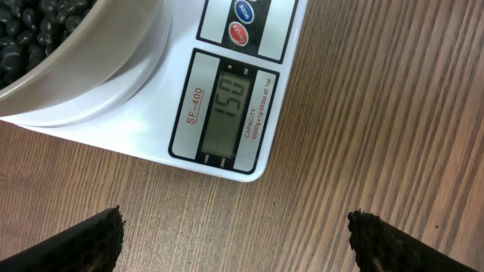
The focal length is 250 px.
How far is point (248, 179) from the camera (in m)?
0.16
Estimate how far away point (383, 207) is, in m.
0.17
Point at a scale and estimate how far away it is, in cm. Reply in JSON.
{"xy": [182, 112], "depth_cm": 15.0}
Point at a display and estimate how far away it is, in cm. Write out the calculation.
Position in the image: (225, 117)
Opposite edges: (217, 155), (236, 75)
Apparent size = sqrt((236 - 217)^2 + (155 - 75)^2) = 82 px
True size: about 5.1 cm
Depth = focal length * true size / apparent size = 250 * 5.1 / 82 = 15.5 cm
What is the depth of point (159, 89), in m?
0.15
